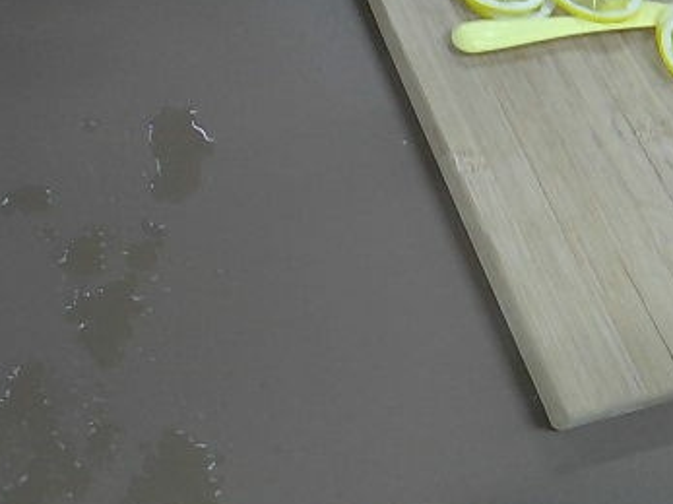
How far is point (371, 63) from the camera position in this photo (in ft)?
1.700

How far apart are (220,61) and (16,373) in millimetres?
209

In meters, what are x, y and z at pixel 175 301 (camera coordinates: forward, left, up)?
(0.423, 0.076, -0.023)

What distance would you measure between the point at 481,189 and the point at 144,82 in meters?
0.191

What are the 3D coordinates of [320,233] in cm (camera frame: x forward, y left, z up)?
(45.2, 0.8, 0.9)

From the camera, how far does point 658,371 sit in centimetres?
41.5

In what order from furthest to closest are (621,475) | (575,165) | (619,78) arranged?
1. (619,78)
2. (575,165)
3. (621,475)

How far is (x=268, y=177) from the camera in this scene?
0.467 meters

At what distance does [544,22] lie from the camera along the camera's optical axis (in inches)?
20.28

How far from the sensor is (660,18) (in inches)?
20.86

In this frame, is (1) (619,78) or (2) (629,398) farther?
(1) (619,78)

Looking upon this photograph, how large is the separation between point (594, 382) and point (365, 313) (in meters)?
0.110

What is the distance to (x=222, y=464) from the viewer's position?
385 millimetres

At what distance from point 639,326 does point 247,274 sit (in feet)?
0.621

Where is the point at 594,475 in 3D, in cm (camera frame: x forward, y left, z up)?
(40.3, -11.6, -10.1)

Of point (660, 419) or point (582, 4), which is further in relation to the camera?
point (582, 4)

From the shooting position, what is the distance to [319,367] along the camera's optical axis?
414mm

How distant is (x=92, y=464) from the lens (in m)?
0.378

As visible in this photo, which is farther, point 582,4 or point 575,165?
point 582,4

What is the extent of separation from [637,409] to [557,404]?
0.046m

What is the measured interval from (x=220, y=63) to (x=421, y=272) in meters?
0.168

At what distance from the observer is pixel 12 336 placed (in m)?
0.404

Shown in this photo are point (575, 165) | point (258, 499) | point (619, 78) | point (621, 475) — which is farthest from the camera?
point (619, 78)
